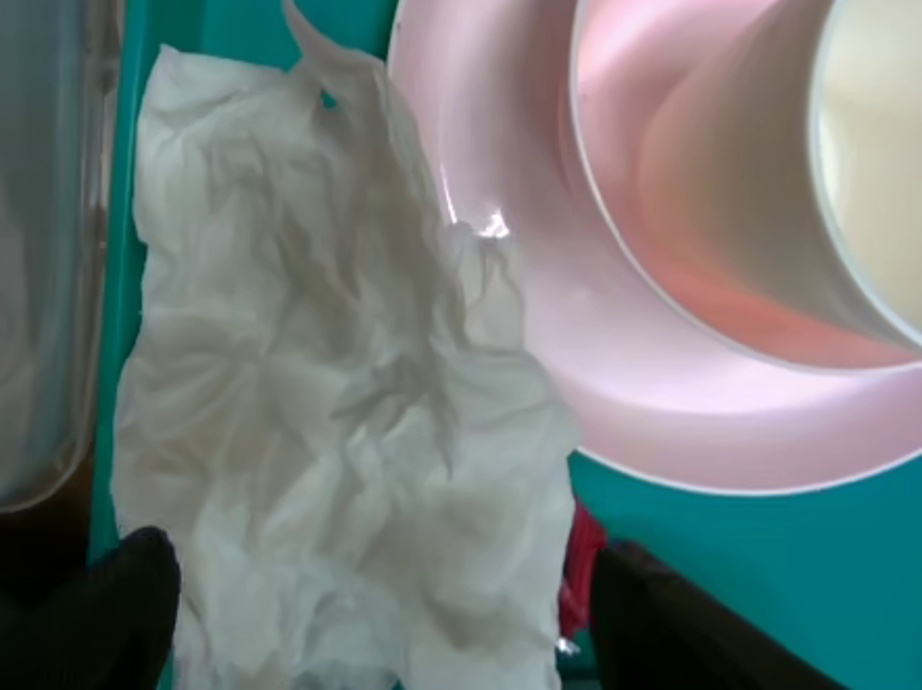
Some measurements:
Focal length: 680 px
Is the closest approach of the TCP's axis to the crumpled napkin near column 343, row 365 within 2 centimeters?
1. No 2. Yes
2

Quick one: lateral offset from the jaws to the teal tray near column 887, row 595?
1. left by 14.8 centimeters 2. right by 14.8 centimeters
2

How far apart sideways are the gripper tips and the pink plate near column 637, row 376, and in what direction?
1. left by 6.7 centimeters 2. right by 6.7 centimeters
2

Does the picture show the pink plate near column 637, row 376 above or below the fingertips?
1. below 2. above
2

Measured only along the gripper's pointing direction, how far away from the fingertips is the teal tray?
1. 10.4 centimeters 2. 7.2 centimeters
2

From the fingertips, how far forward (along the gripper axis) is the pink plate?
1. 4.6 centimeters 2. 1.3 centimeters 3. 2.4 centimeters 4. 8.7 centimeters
4

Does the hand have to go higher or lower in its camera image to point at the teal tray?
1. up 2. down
2

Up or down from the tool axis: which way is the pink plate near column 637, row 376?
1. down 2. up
1

